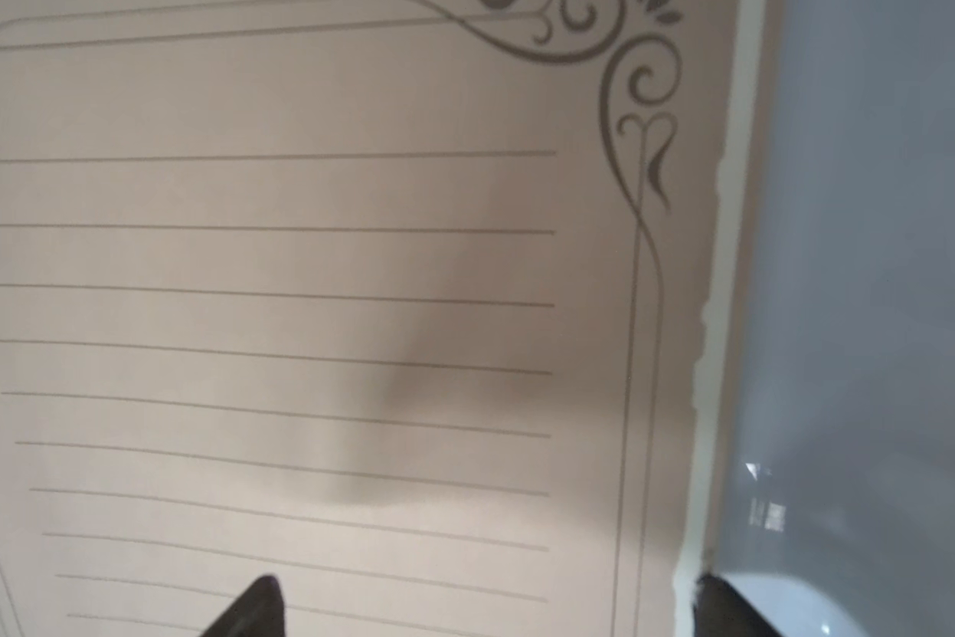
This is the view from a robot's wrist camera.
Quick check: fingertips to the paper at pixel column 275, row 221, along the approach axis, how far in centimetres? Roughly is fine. 3 cm
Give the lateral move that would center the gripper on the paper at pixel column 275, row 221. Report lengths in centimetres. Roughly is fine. Left: 4 cm
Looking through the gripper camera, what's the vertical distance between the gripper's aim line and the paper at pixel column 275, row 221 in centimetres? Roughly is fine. Up: 6 cm
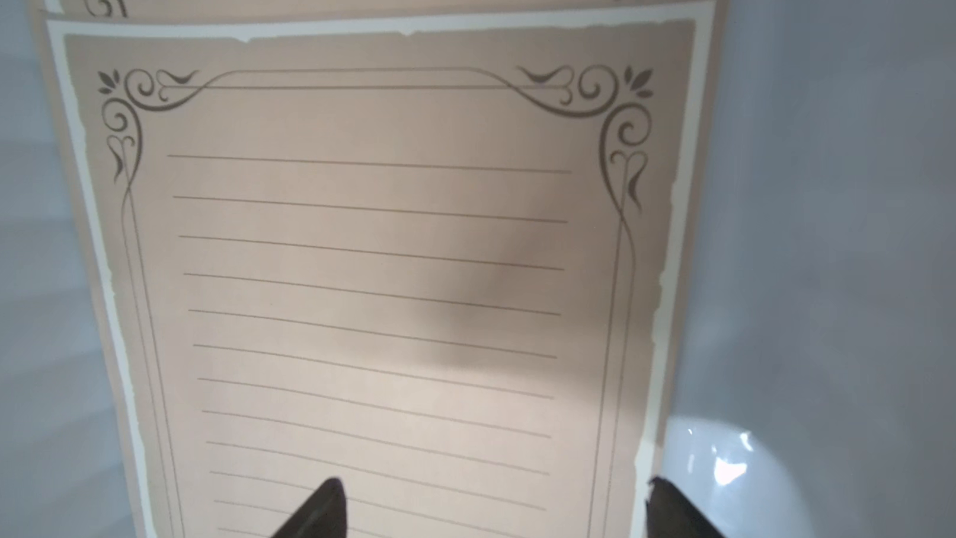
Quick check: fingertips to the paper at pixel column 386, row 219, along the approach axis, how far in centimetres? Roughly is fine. 5 cm
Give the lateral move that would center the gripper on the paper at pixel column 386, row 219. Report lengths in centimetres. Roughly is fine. Left: 3 cm
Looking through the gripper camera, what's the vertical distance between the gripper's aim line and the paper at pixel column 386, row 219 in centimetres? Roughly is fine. Up: 5 cm
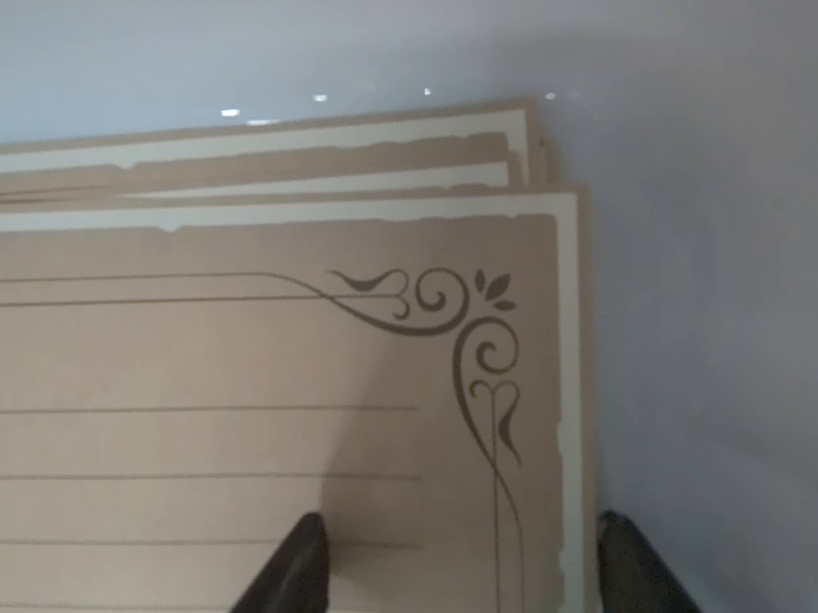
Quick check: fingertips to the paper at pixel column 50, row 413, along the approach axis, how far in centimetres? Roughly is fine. 1 cm
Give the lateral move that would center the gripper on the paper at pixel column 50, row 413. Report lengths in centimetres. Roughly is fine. Left: 8 cm
